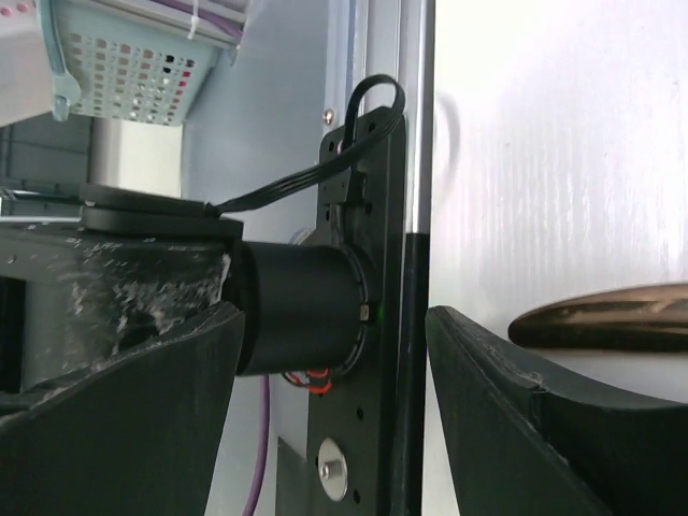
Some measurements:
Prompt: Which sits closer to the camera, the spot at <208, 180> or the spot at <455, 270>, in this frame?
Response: the spot at <455, 270>

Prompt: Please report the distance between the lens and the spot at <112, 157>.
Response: 165.2 cm

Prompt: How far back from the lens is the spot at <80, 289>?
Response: 12.5 cm

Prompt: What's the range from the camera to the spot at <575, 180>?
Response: 13.2 cm

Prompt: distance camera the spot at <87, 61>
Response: 47.8 cm

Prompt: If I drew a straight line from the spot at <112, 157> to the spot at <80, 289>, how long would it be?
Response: 177.9 cm

